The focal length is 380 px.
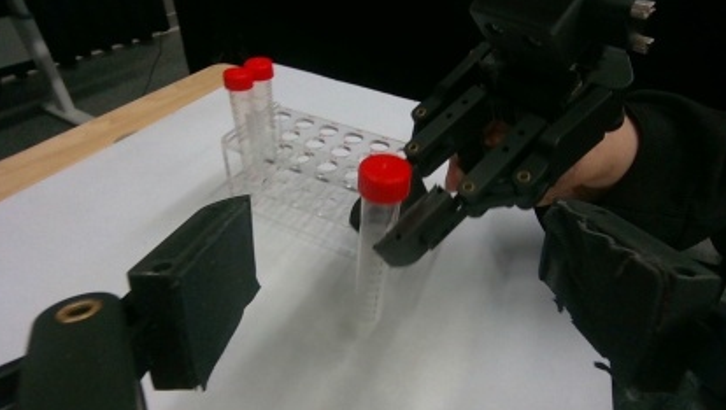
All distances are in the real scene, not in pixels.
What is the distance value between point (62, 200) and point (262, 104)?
0.688 ft

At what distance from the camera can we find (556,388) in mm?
244

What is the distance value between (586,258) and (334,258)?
248 mm

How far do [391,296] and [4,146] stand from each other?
5.659 ft

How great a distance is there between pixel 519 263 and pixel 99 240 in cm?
35.0

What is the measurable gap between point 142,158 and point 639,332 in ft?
1.435

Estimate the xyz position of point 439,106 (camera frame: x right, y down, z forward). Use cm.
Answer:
(3.9, -5.0, 19.3)

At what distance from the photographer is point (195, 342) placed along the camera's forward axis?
2.91 inches

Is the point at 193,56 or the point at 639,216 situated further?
the point at 193,56

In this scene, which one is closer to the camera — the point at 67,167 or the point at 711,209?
the point at 711,209

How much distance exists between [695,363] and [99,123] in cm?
58.0

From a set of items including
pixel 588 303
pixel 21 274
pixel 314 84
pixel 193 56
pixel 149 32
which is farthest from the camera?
pixel 149 32

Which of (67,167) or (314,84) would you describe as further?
(314,84)

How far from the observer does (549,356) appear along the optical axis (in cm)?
26.0

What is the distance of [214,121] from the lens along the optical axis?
18.23 inches

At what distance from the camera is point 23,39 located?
1.339 metres

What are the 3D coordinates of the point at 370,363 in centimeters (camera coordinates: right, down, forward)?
(0.5, 10.4, 24.9)

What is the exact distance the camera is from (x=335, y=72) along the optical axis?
1.144 meters

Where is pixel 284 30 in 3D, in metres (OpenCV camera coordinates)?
(-0.249, -0.556, 1.210)

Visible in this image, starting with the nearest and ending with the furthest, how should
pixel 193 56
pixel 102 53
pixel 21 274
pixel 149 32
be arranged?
pixel 21 274 → pixel 193 56 → pixel 102 53 → pixel 149 32

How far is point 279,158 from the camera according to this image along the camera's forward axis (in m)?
0.301

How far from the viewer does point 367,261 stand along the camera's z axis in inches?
7.16

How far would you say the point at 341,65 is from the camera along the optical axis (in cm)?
110.5
